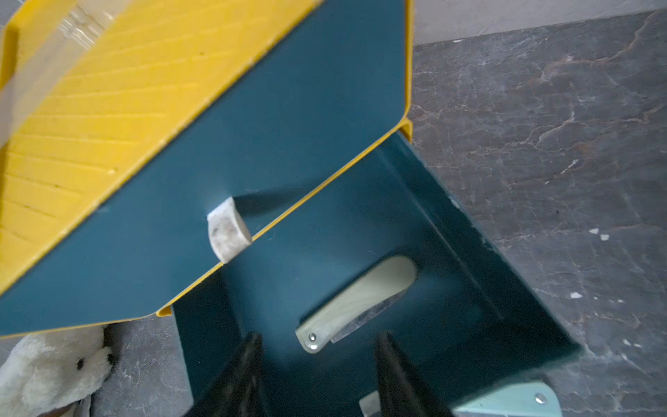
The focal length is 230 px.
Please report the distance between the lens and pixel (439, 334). 15.1 cm
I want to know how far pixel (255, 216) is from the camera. 11.3 cm
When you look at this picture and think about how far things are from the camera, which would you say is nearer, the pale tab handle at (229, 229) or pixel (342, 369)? the pale tab handle at (229, 229)
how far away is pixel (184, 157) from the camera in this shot 6.8 cm
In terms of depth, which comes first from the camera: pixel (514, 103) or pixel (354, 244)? pixel (354, 244)
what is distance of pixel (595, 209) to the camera 20.0 cm
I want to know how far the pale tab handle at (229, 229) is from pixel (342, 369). 13.4 cm
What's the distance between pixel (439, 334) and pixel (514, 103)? 23.6 cm
